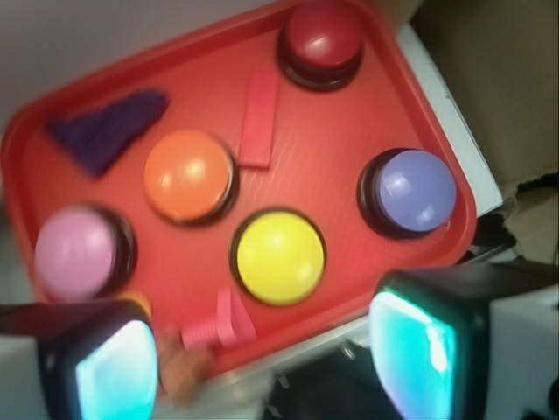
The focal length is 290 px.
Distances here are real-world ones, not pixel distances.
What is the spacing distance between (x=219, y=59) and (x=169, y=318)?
25.6 centimetres

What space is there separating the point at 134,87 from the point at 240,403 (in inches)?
12.66

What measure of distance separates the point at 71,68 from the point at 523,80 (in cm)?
42.7

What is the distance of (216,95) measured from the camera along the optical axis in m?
0.28

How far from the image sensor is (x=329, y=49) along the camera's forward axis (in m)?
0.25

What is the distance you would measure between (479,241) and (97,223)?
0.36m

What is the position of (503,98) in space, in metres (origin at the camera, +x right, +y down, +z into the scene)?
(0.229, -0.112, 0.256)

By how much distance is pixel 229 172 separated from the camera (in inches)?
10.16

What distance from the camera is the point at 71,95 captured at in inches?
10.78

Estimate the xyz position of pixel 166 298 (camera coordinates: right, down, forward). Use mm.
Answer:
(-92, 78, 264)

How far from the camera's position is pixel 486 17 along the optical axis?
23.4 cm

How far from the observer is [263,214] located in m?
0.26

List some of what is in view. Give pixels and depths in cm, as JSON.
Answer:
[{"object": "block", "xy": [259, 117], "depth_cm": 27.3}, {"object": "red button", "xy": [321, 39], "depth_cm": 25.4}]

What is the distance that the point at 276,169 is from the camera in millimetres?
276

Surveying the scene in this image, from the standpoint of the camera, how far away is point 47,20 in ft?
0.73
